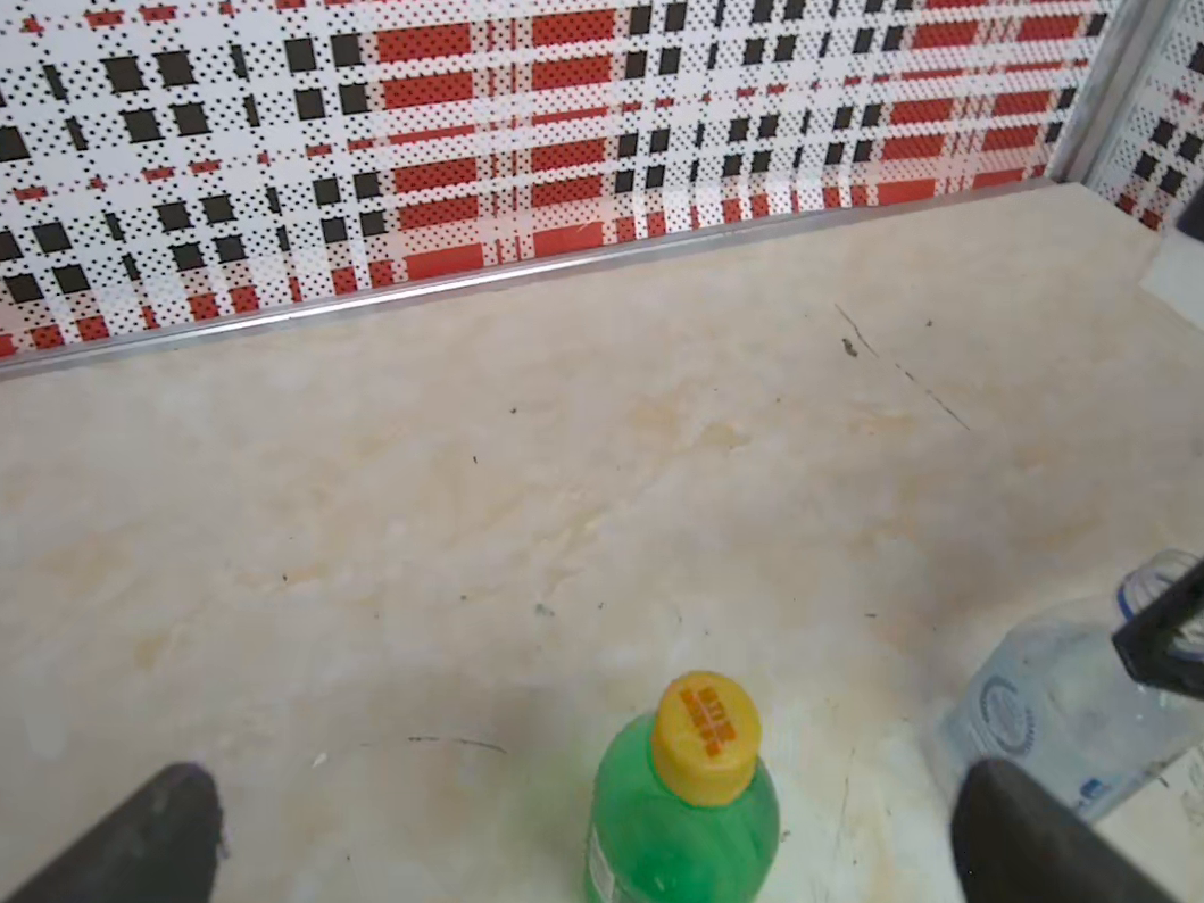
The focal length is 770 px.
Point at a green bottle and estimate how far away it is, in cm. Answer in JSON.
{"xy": [687, 815], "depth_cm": 22.6}
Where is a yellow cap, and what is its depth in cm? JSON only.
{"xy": [710, 715], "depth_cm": 21.8}
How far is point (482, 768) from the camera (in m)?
0.361
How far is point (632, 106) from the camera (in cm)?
64.6
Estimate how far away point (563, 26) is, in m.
0.580
